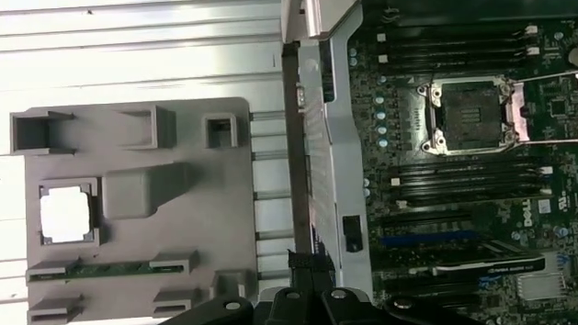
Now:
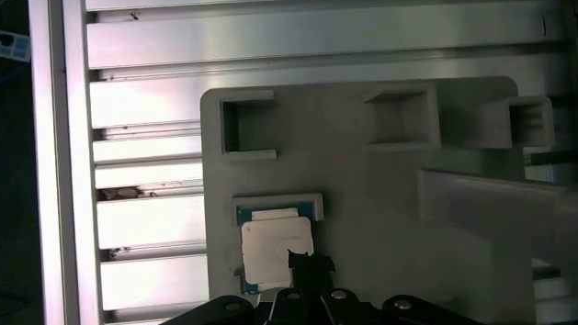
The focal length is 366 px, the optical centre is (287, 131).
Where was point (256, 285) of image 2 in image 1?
[51, 238]
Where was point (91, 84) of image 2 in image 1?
out of view
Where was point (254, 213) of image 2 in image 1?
[50, 190]
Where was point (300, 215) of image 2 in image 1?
[81, 191]
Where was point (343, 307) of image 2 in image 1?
on the gripper
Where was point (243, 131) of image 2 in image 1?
[53, 136]
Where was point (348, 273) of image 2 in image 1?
[122, 232]
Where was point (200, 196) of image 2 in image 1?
[25, 180]
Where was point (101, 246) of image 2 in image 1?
out of view
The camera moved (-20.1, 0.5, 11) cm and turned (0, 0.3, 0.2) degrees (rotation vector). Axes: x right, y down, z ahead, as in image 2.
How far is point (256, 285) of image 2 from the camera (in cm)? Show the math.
In image 1: (51, 238)
Lens distortion: small
Corrected for the turn = (51, 238) rotated by (0, -0.3, -0.2) degrees = (49, 239)
Disparity in x = 49 − 256 = -207 px
Pixels from centre = 49 − 287 = -238 px
Depth = (focal length × move right − pixels from centre × move ahead) / disparity = (366 × (-20.1) − (-238) × 11) / (-207) = (-7356.6 − (-2618)) / (-207) = -4738.6 / (-207) = 22.9 cm
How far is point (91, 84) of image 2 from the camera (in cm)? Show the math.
In image 1: out of view, so can't triangulate
Depth ≈ 24.1 cm
